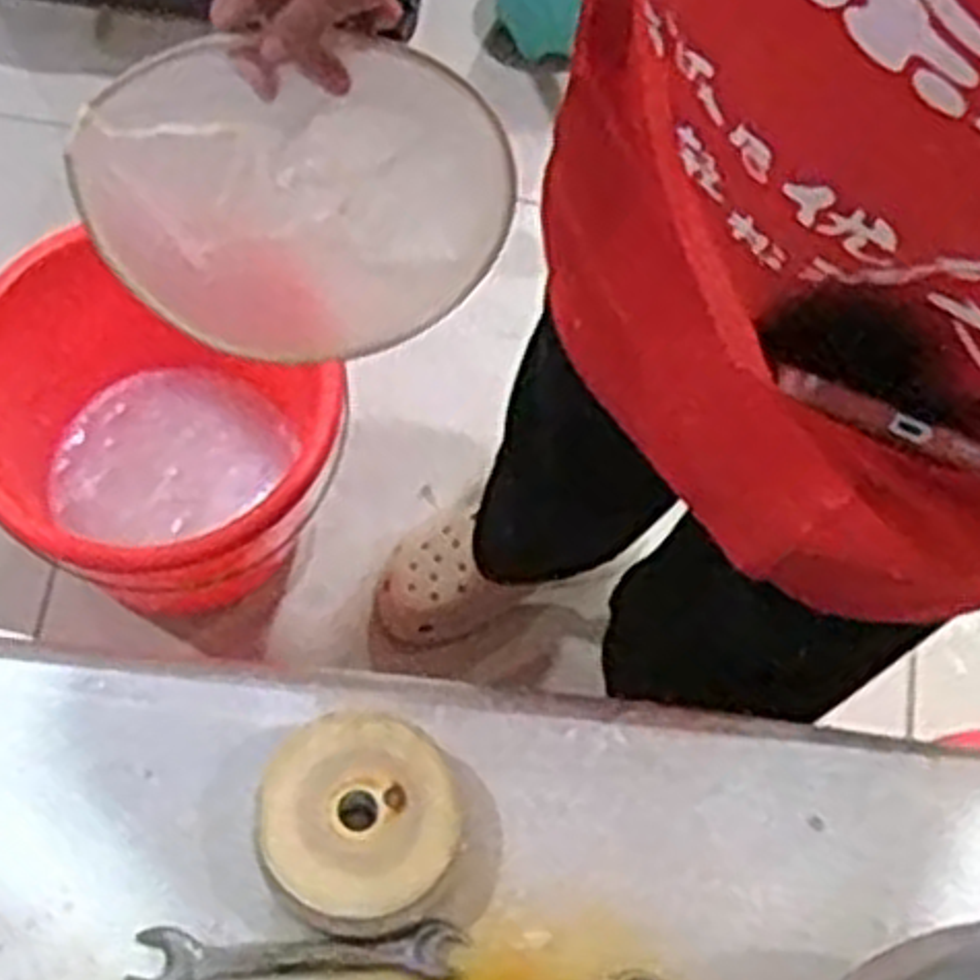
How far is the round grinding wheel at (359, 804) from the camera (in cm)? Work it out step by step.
Endpoints: (359, 710), (359, 924)
Actual size: about 10.7 cm
Apparent size = 924 - 710 = 214 px
Focal length: about 1380 px
Depth = focal length * actual size / apparent size = 1380 * 10.7 / 214 = 69.0 cm
